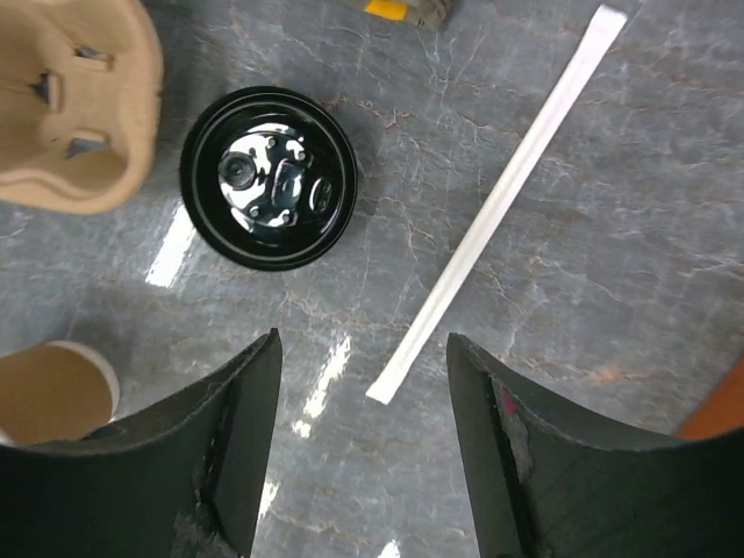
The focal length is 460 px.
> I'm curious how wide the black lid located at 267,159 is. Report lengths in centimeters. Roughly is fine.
I'd estimate 9 cm.
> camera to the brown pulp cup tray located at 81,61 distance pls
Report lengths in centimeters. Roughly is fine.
Close to 23 cm.
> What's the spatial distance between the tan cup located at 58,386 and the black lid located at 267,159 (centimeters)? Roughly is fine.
Somewhere around 16 cm.
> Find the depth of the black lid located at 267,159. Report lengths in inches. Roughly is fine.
9 in from the camera.
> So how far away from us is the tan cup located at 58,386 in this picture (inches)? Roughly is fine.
It's 9 in away.
